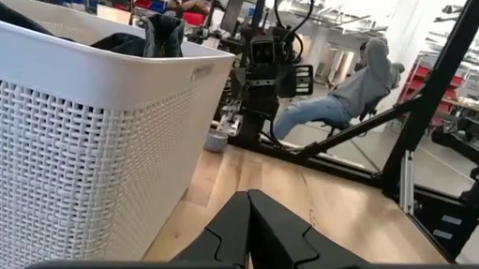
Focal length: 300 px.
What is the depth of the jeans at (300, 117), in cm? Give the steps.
Physical size ≈ 17.1 cm
Edges: (274, 124), (343, 106)
Size in pixels = √((343 − 274)² + (124 − 106)²) = 71 px
Depth = focal length × physical size ÷ size in pixels = 300 × 17.1 ÷ 71 = 72.3 cm
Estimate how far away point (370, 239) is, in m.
0.499
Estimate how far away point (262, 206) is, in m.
0.089
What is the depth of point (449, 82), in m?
0.651
